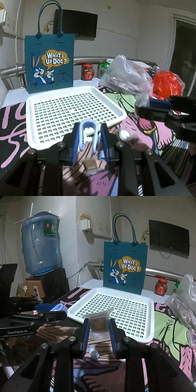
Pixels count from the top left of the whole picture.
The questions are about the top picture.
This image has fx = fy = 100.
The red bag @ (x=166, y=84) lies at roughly 414 mm from the camera.
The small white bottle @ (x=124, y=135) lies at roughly 268 mm from the camera.
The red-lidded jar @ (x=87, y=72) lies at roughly 619 mm from the camera.
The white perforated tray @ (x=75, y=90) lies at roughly 454 mm from the camera.
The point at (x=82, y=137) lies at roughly 108 mm from the camera.
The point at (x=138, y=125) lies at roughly 340 mm from the camera.
